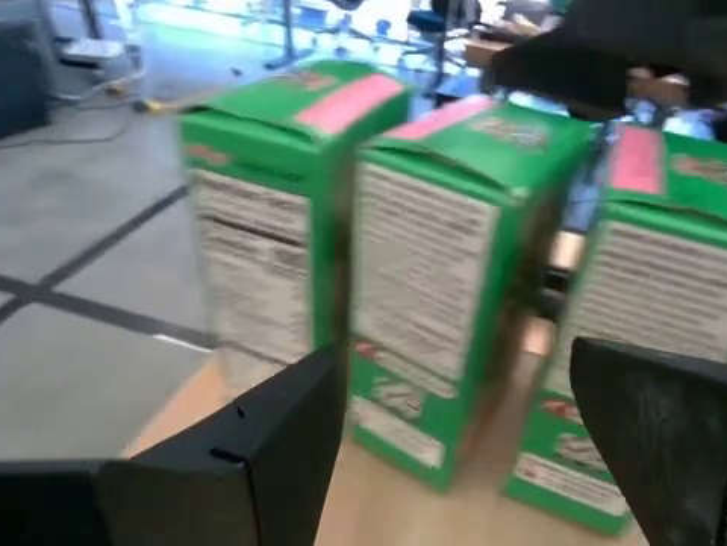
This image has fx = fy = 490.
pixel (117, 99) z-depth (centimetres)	338.7
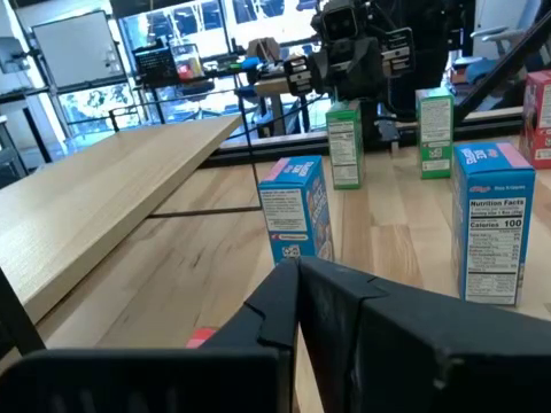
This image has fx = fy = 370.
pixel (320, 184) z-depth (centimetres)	36.4
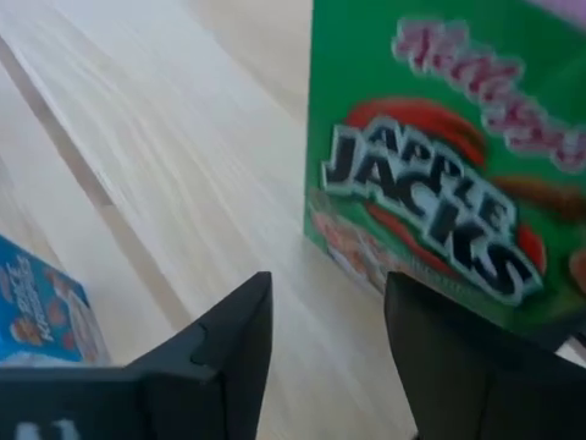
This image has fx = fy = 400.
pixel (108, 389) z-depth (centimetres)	3.5
